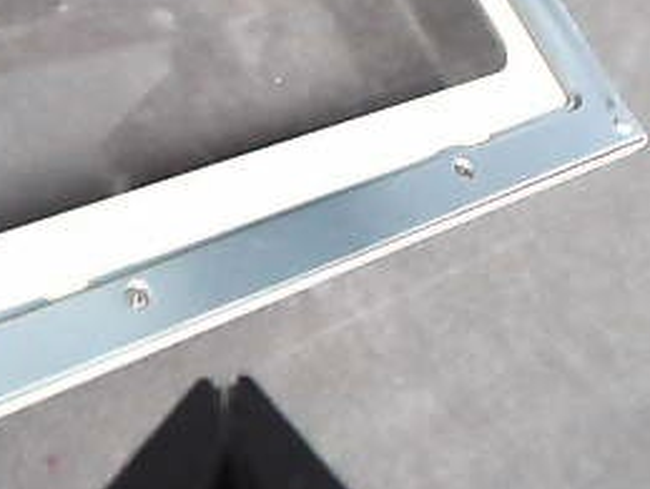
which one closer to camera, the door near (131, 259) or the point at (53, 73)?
door near (131, 259)
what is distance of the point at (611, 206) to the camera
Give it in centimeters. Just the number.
45.4
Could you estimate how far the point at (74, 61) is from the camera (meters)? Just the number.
0.352
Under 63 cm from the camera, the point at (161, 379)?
yes
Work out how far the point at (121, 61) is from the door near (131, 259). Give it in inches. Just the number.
4.1
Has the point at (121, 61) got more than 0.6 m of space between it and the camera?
no
